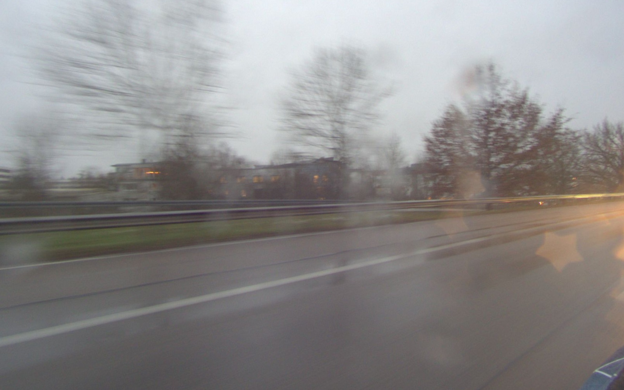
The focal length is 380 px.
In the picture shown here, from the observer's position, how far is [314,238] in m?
10.2

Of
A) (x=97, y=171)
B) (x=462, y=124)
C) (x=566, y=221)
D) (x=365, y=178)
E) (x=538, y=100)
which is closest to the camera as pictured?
(x=566, y=221)

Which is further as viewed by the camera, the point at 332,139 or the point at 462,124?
the point at 462,124

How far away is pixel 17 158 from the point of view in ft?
66.0

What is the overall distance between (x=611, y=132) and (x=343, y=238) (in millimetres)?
57368

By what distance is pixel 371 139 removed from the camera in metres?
19.6

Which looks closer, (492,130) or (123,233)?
(123,233)

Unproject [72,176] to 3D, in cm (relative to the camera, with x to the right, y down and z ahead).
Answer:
(-1453, -106, 2280)

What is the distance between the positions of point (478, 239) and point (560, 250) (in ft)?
6.50

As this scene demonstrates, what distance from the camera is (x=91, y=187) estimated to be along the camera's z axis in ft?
84.8

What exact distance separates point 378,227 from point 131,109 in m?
8.54

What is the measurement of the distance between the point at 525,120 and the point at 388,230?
95.9ft

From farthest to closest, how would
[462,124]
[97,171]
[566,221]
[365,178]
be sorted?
[365,178] > [462,124] > [97,171] > [566,221]

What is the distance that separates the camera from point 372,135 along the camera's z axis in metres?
18.6

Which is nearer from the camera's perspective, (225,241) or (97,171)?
(225,241)

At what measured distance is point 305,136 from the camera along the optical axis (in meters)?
17.9

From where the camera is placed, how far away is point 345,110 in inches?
736

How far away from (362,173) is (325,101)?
3652cm

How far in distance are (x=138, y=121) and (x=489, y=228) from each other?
1148 cm

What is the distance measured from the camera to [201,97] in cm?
1177

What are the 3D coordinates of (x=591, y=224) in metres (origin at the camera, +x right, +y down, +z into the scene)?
(9.94, 1.00, 14.09)

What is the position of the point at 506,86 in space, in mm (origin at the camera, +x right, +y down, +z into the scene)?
(16978, -9133, 33984)

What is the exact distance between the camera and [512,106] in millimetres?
33575
